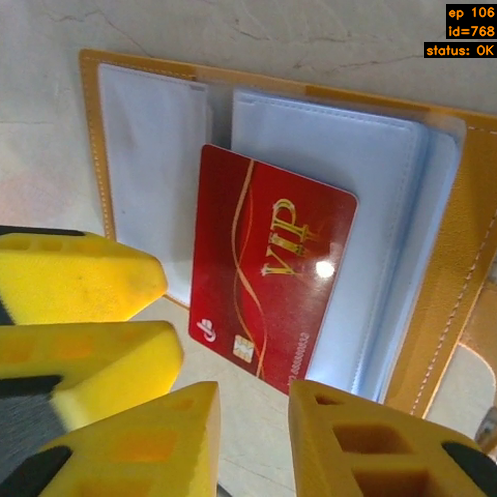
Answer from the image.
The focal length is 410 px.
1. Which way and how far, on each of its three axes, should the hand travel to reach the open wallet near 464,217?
5.3 centimeters to the right, then 3.5 centimeters up, then 2.7 centimeters forward
